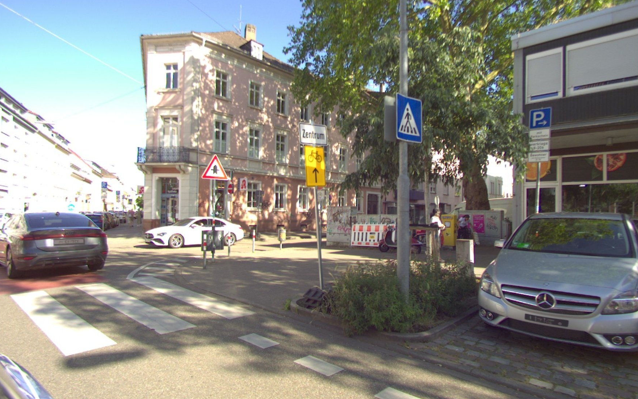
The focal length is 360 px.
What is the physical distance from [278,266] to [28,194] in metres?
51.7

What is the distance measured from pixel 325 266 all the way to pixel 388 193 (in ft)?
11.7

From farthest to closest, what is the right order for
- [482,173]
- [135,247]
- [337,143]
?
[337,143] > [135,247] > [482,173]

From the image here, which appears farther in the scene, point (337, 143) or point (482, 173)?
point (337, 143)

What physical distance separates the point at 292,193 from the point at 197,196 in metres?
8.15

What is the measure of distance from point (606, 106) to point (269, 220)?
2054cm

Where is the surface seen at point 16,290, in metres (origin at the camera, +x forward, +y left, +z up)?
(7.24, 6.09, -1.78)

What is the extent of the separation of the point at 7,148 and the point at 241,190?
32.9 m

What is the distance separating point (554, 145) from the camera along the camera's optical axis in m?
7.77

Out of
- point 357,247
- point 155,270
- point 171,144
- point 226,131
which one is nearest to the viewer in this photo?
point 155,270

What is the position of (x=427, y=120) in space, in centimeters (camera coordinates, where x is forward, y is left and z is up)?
(507, -151, 107)

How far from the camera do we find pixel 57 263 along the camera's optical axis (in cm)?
755

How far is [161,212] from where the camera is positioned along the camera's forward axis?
23229mm

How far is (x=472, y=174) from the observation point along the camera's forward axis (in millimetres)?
7085

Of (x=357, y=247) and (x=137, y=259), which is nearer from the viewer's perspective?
(x=137, y=259)

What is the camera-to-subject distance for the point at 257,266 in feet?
36.2

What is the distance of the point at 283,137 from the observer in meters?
27.9

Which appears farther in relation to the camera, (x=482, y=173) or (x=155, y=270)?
(x=155, y=270)

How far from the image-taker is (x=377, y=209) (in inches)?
1483

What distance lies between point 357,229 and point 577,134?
28.1ft

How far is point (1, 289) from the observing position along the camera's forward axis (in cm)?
728

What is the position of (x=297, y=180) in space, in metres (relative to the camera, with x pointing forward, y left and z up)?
(28.77, 1.73, 1.42)

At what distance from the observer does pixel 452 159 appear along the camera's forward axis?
7.08 m
